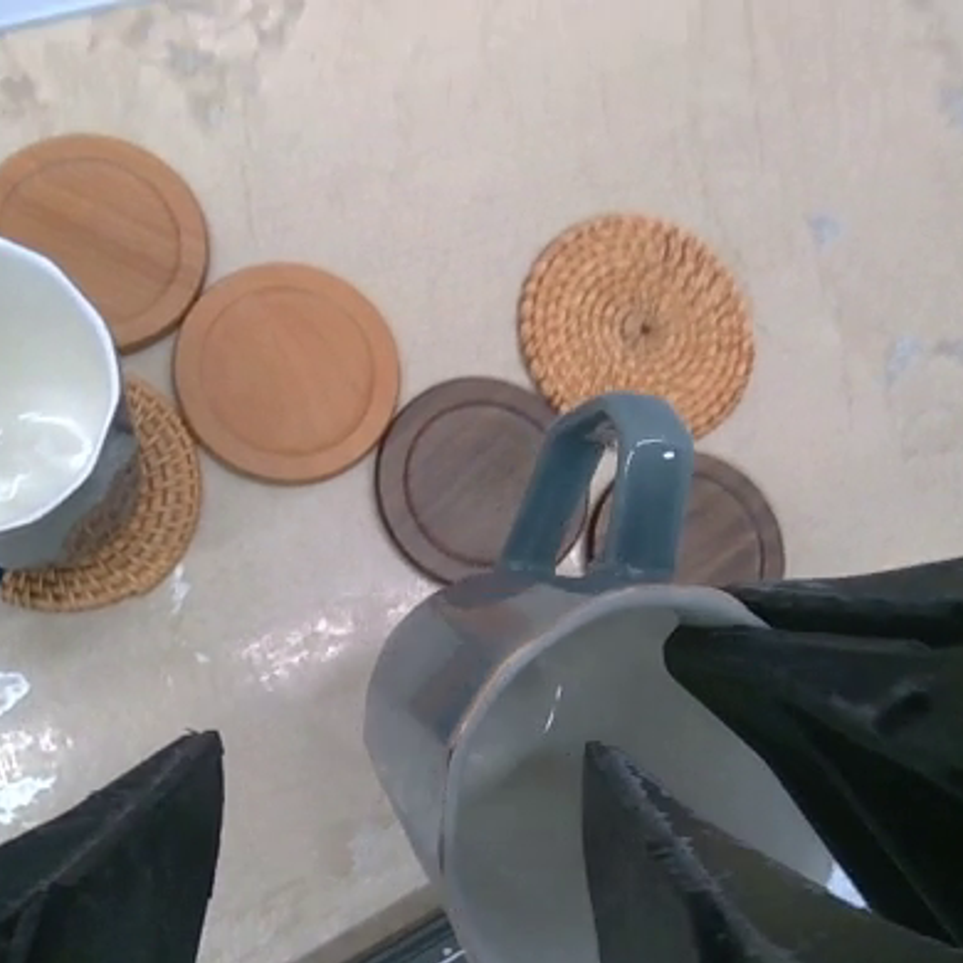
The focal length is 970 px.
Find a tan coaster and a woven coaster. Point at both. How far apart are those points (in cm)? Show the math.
Tan coaster: at (630, 307), depth ≈ 42.1 cm
Woven coaster: at (149, 544), depth ≈ 36.8 cm
Gap across the image ≈ 22.1 cm
Depth gap = 42.1 - 36.8 = 5.3 cm
Distance = √(gap across the image² + depth gap²) = √(22.1² + 5.3²) = 22.7 cm
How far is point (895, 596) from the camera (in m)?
0.151
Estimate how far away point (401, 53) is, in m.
0.418
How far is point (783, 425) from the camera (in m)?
0.435
